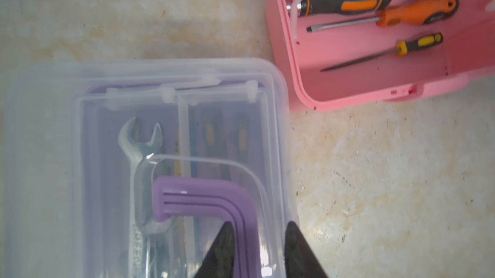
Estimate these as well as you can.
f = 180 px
The distance separating the pink toolbox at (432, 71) from the fingertips is 315 millimeters.
Relative to the gripper's fingertips, the purple handle is positioned 35 millimeters to the left, 13 millimeters up and 6 millimeters forward.
